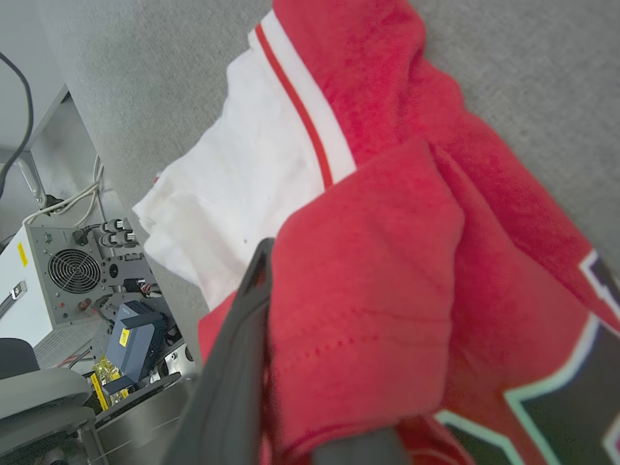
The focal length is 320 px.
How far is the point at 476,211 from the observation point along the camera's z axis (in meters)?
0.10

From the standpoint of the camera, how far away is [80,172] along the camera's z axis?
37.13 inches

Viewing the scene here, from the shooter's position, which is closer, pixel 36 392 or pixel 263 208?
pixel 263 208

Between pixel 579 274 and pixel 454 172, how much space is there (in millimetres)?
49

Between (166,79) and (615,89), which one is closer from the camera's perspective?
(615,89)

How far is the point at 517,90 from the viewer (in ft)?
0.39

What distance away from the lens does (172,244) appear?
0.516 ft

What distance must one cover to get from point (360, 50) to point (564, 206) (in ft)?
0.30

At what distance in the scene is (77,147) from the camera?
961mm

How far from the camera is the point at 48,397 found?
0.23 m

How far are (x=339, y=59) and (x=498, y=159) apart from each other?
0.222ft

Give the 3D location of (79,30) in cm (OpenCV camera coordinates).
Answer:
(-20.7, -18.2, 25.6)

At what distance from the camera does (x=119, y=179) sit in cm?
23.2

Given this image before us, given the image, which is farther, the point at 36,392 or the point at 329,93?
the point at 36,392

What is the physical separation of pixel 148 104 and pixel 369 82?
0.16m

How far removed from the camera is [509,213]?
0.365ft

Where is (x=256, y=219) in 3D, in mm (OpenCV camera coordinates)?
(-24, -6, 140)

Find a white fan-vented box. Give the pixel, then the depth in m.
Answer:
(44,278), 0.646 m
